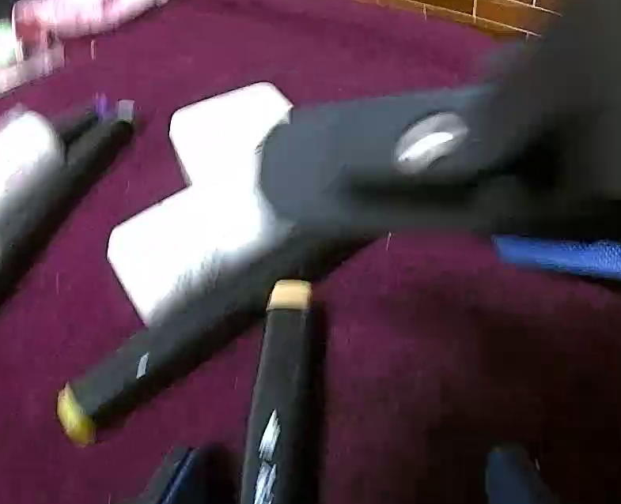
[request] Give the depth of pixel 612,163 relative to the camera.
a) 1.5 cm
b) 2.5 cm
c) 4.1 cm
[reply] c) 4.1 cm
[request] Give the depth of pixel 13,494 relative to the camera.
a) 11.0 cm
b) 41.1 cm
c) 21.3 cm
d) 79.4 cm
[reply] a) 11.0 cm
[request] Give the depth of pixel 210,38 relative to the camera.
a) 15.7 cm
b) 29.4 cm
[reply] b) 29.4 cm
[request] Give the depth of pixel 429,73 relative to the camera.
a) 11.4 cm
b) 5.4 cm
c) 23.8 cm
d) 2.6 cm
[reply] c) 23.8 cm
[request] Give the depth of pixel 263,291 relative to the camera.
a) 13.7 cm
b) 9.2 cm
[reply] a) 13.7 cm
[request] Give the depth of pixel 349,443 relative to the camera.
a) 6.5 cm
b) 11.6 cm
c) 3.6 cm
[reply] b) 11.6 cm
